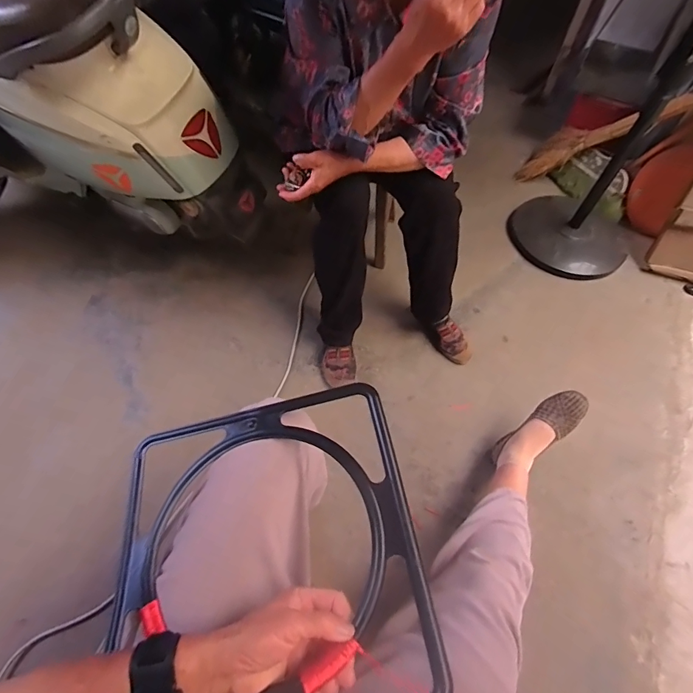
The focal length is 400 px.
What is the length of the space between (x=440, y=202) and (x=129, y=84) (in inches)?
27.45

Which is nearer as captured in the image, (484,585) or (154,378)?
(484,585)

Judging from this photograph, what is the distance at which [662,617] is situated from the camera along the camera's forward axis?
0.814 m

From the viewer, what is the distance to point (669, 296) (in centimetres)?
130.4

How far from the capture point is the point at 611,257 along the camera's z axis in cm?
134.2

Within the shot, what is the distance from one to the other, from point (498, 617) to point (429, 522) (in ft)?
1.192

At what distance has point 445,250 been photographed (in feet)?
3.173

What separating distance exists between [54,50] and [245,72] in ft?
3.146

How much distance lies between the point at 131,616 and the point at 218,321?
910 mm

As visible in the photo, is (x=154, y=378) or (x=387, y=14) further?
(x=154, y=378)

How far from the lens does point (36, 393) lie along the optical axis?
3.561ft

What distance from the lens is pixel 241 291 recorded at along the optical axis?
126.8 cm

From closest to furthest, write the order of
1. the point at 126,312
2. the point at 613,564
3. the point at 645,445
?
the point at 613,564, the point at 645,445, the point at 126,312

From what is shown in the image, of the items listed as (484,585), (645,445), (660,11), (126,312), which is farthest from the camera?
(660,11)

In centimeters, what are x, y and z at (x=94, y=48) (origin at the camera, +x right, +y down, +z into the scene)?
(-48.8, -57.4, 77.4)

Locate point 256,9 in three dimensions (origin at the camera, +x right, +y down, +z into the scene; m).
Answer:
(-0.283, -1.041, 1.267)

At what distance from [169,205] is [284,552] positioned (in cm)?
96.8

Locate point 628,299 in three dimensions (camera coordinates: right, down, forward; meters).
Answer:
(0.843, -0.137, 1.248)

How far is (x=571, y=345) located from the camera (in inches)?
43.69

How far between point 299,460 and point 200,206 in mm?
782

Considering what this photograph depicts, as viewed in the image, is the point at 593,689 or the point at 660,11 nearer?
the point at 593,689

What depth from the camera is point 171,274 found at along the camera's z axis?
1294mm

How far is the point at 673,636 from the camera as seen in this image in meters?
0.796
